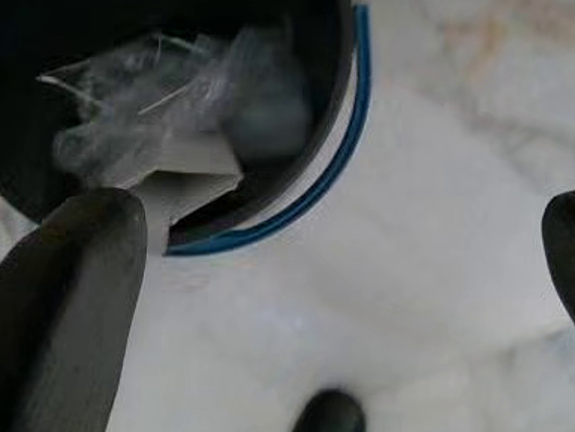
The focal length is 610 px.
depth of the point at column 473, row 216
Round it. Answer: I'd estimate 67 cm.
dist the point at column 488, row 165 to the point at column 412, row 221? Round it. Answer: Close to 10 cm.
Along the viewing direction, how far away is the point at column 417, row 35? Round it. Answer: Somewhere near 69 cm.
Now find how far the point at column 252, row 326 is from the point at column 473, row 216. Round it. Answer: Just about 27 cm.
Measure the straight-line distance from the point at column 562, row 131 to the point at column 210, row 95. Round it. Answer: About 39 cm, straight-line.
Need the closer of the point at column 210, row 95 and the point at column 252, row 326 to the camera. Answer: The point at column 210, row 95 is nearer.
